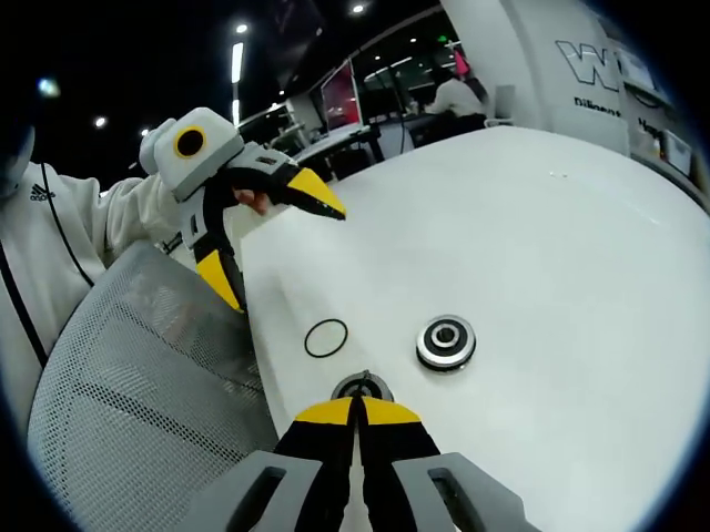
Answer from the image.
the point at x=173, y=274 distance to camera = 0.236 m
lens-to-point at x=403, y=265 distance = 0.254 m
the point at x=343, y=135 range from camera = 0.609 m
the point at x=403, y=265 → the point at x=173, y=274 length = 0.291 m
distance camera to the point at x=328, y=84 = 0.642 m
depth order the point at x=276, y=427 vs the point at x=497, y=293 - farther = the point at x=497, y=293
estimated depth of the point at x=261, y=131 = 3.352 m
